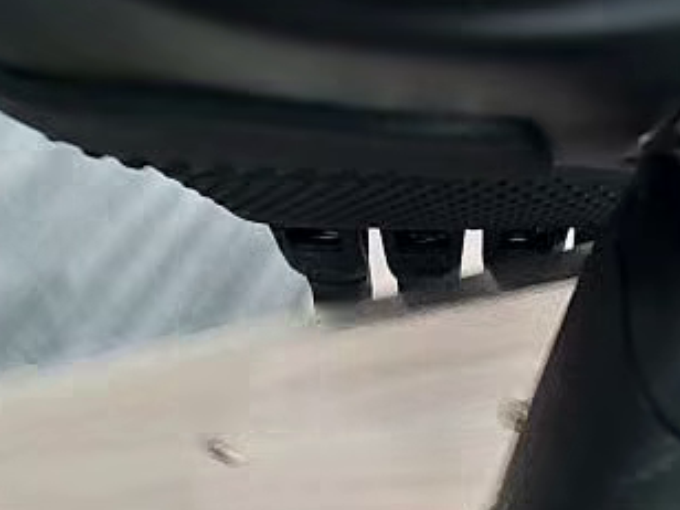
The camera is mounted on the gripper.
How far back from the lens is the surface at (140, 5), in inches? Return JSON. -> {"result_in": 2.2}
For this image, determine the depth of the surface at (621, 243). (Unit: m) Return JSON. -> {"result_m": 0.058}
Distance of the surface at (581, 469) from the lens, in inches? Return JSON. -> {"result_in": 2.2}
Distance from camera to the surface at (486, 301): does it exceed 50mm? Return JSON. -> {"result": true}
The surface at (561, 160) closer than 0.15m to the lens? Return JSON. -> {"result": true}
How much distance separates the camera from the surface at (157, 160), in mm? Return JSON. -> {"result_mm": 83}
